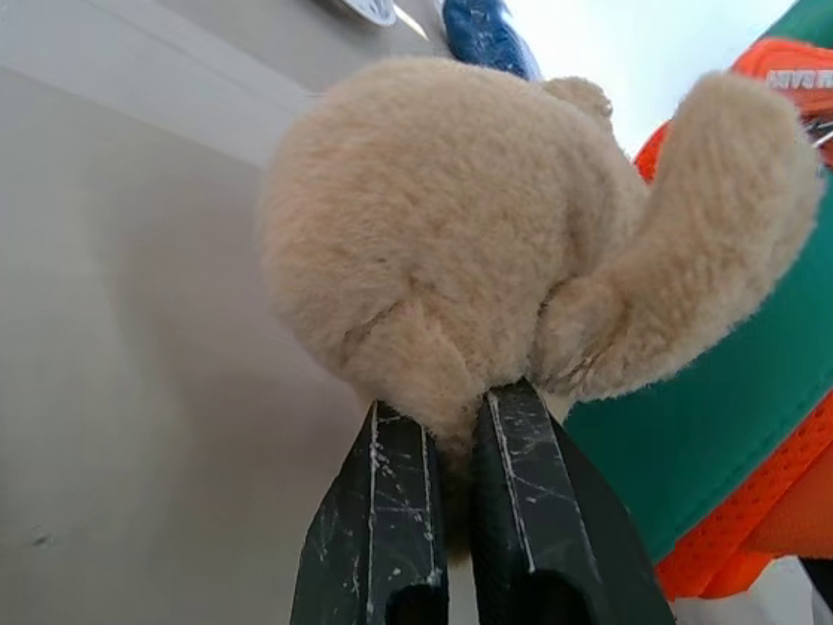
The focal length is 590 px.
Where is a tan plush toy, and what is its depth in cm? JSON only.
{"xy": [508, 254], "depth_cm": 7.9}
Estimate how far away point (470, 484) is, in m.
0.078
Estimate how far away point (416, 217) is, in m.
0.077
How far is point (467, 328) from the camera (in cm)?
7.8
